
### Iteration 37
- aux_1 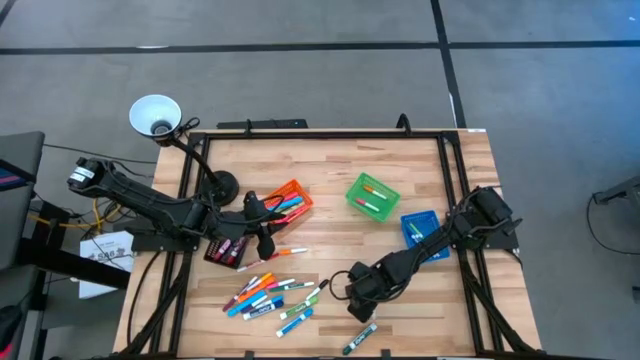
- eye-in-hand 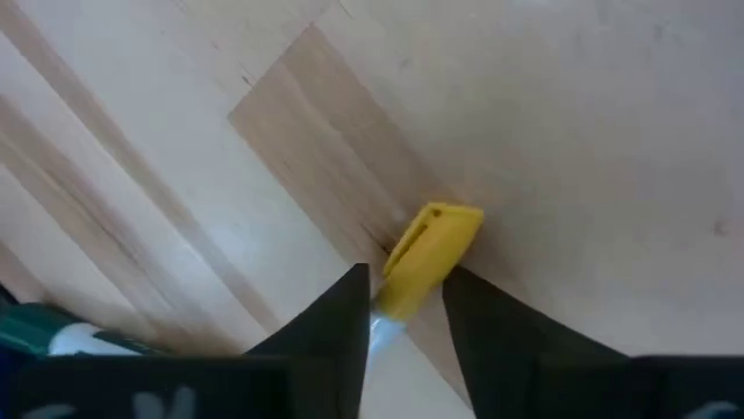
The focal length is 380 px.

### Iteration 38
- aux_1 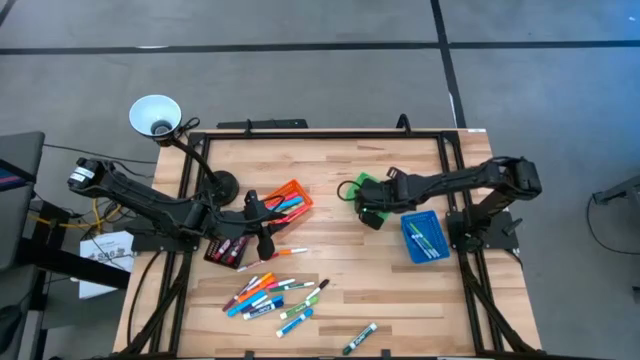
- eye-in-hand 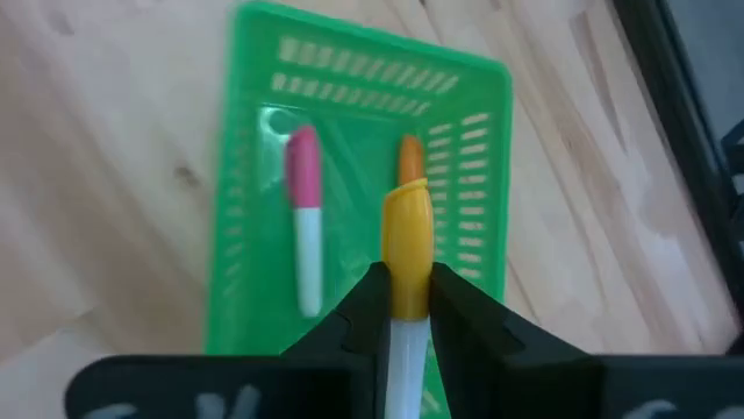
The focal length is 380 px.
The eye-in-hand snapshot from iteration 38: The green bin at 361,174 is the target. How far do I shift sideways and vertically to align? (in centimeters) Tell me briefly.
It needs 1.7 cm to the left and 0.5 cm up.
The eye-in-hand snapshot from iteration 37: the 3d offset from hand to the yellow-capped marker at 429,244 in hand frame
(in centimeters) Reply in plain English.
About 0.3 cm to the right, 1.7 cm up and 1.5 cm back.
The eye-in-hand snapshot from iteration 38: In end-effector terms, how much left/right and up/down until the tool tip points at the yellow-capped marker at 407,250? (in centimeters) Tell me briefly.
Move 0.2 cm to the left and 1.2 cm up.
